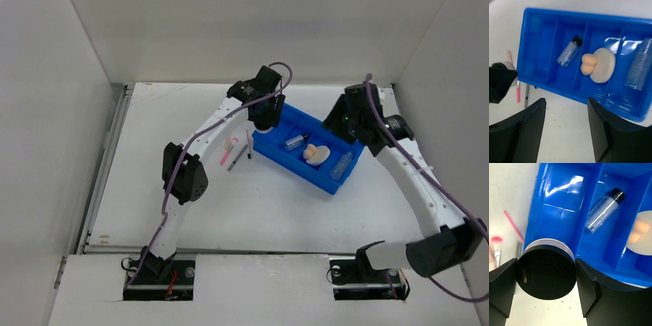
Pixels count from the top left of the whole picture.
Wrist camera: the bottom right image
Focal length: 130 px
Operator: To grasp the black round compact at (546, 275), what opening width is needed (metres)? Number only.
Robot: 0.057
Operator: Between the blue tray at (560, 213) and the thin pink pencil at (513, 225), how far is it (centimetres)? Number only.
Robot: 10.2
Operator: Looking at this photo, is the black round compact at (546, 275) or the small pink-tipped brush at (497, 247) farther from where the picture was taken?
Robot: small pink-tipped brush
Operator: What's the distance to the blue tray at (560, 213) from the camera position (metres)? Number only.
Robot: 0.275
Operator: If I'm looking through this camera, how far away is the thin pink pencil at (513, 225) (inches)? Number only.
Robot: 11.1
